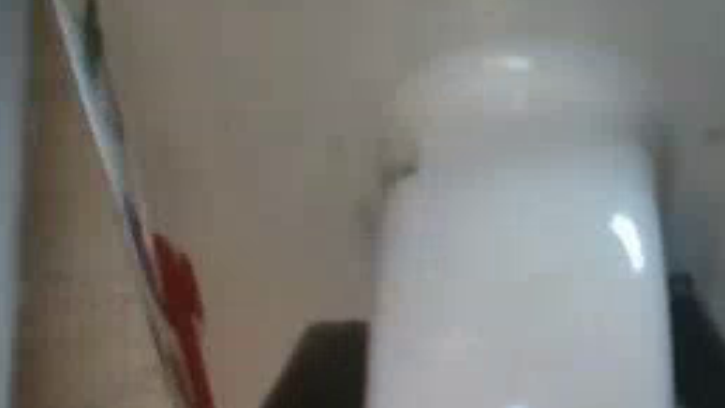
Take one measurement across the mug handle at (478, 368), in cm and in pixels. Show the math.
True size ≈ 1.6 cm
Endpoints: (369, 368), (670, 368)
Size in the image = 670 - 369 = 301 px
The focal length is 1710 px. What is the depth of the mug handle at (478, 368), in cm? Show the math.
Distance from the camera = focal length · true size / size in the image = 1710 · 1.6 / 301 = 9.1 cm
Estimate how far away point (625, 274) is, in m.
0.09
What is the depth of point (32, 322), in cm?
25.0
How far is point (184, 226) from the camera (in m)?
0.13
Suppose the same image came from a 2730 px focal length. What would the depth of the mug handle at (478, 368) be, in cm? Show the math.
Distance from the camera = focal length · true size / size in the image = 2730 · 1.6 / 301 = 14.5 cm
